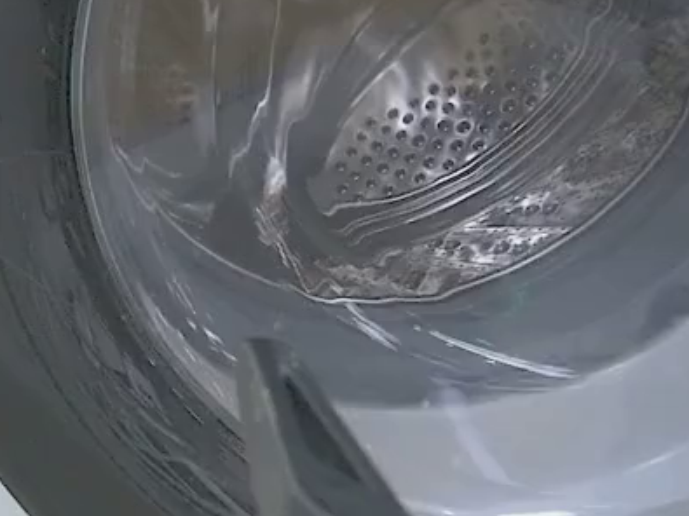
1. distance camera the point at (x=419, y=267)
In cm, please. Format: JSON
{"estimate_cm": 44.3}
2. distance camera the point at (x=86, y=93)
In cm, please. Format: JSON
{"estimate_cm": 35.3}
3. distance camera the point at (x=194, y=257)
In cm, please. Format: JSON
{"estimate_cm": 41.0}
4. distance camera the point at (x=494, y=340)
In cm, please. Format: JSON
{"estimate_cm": 45.3}
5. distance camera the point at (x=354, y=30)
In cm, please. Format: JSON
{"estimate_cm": 39.6}
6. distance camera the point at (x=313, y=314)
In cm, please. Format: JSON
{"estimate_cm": 43.9}
